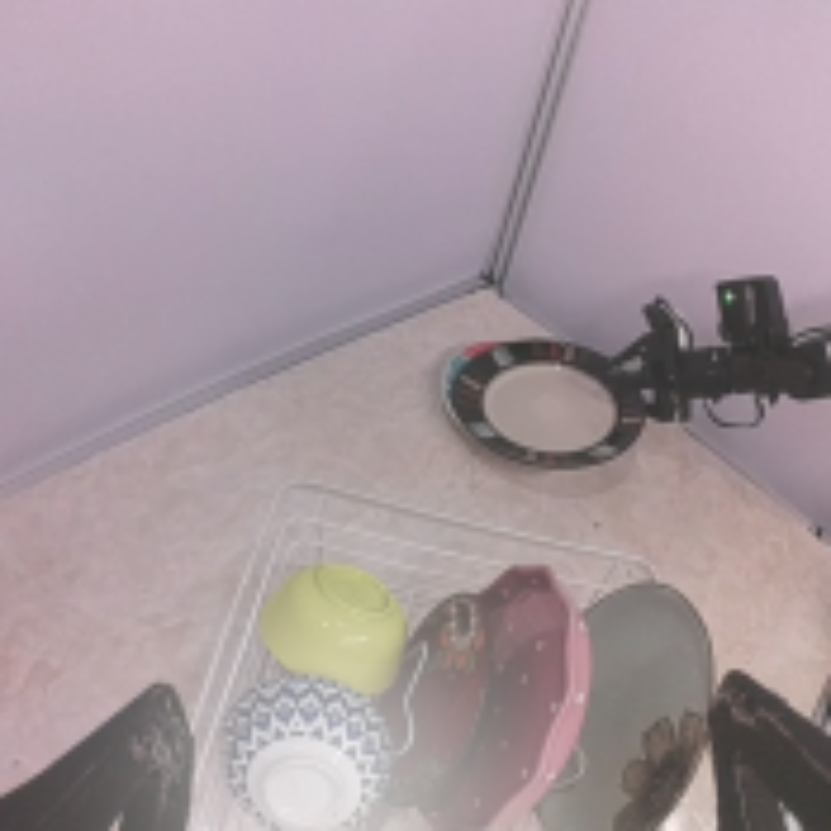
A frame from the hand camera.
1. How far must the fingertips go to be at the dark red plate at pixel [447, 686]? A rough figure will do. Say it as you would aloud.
Thirty centimetres.
